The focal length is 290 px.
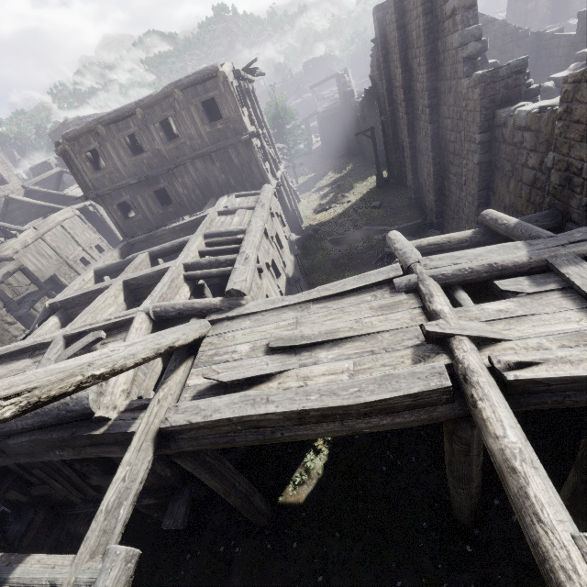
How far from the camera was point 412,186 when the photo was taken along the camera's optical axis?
1975 cm

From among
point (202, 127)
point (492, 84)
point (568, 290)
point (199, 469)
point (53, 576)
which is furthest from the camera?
point (202, 127)

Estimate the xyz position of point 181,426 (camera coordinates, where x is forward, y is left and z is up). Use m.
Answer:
(4.54, 1.74, -2.05)

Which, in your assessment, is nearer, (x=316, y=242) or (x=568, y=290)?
(x=568, y=290)

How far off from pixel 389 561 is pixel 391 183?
82.3 feet

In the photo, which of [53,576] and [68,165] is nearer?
[53,576]

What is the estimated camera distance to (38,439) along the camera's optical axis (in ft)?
17.3

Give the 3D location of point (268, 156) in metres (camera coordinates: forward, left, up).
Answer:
(16.92, 1.45, 7.91)

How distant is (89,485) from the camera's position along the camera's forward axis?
636 cm

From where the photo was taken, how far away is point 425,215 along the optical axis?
19438 millimetres

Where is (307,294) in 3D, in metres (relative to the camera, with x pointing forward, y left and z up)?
(6.16, -0.30, -0.03)

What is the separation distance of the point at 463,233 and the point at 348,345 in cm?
495

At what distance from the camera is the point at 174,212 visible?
16641 mm

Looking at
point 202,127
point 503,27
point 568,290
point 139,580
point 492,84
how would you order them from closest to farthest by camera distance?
point 568,290, point 139,580, point 492,84, point 202,127, point 503,27

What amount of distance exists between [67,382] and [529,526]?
4.80 meters

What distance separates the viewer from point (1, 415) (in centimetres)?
276

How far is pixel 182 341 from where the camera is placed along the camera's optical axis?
215 inches

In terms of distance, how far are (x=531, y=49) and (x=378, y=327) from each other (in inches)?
1041

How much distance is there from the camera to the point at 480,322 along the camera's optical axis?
442 centimetres

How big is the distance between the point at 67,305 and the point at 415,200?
20271 mm

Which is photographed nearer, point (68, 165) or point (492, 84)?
point (492, 84)

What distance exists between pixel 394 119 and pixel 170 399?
24243mm

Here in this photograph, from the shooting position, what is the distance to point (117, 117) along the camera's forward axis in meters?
14.2
